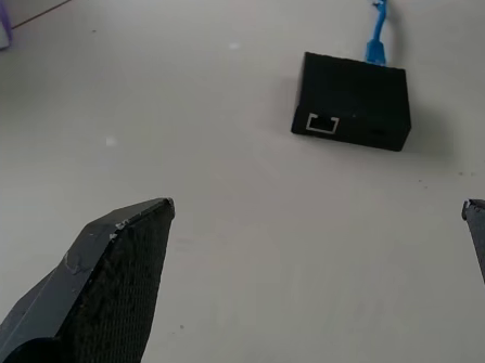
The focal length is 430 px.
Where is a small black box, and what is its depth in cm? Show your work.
Location: (351, 101)
Edges: (299, 92), (409, 111)
Size in the image = √((409 − 299)² + (111 − 92)²) = 112 px
Physical size ≈ 5.4 cm
Distance from the camera = focal length × physical size ÷ size in the image = 430 × 5.4 ÷ 112 = 20.7 cm
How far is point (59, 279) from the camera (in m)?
0.063
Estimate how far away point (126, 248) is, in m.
0.073
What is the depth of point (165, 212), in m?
0.099
